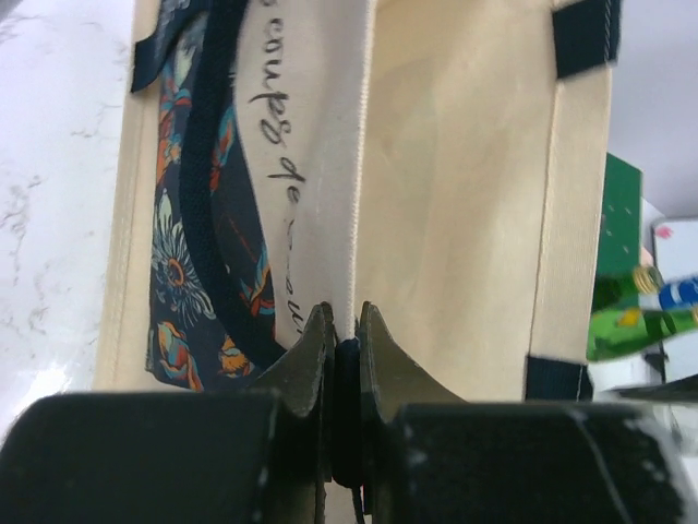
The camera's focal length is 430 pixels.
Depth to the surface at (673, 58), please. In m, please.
Approximately 0.639m.
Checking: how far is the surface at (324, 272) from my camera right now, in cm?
It's 14.4cm away.
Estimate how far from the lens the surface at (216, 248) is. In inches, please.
That's 7.4in.
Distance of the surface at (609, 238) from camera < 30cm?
no
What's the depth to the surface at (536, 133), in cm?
The depth is 24.4cm.
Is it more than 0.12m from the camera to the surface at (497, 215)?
yes
